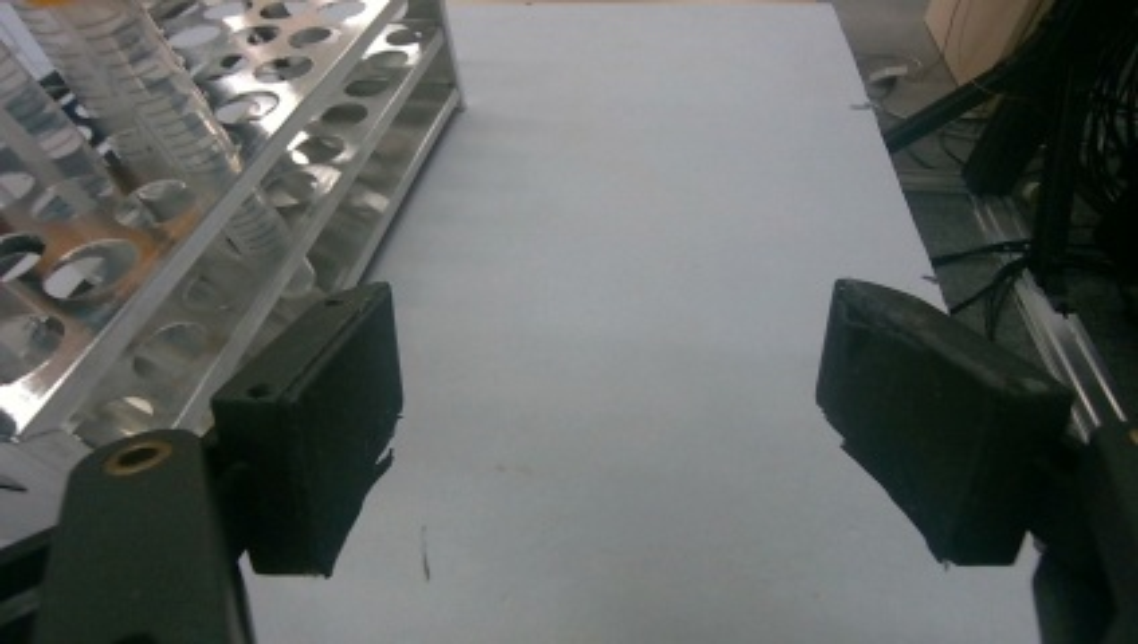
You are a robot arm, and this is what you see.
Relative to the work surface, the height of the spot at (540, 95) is 0.000m.
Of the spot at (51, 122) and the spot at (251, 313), the spot at (251, 313) is lower.
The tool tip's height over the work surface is 0.068m.
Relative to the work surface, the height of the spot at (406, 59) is 0.043m.
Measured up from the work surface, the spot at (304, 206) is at 0.044m.
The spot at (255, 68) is 0.074m above the work surface.
